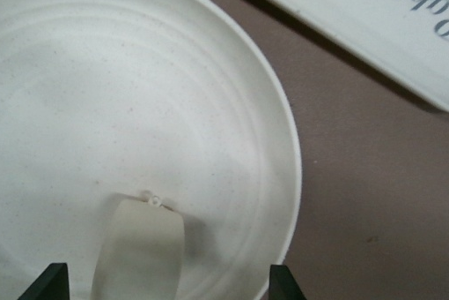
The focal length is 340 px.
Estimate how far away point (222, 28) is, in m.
0.158
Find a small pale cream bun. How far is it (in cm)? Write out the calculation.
Location: (136, 271)
Opposite edges: (99, 254), (180, 274)
Apparent size = sqrt((180 - 99)^2 + (274 - 254)^2) = 83 px
True size: about 3.7 cm
Depth = focal length * true size / apparent size = 340 * 3.7 / 83 = 15.2 cm
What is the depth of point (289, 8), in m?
0.166
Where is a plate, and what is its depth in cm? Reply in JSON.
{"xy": [11, 72], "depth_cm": 15.9}
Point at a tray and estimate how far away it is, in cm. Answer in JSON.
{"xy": [399, 11], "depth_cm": 17.6}
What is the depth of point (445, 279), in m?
0.216
